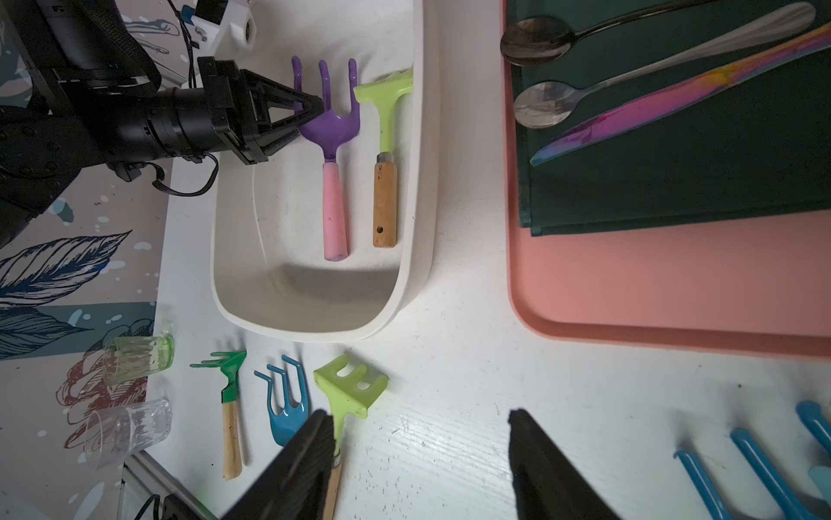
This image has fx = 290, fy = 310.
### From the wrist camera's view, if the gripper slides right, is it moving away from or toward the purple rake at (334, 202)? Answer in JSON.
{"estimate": "away from"}

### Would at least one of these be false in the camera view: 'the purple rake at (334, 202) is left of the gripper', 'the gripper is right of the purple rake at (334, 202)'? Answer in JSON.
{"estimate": "no"}

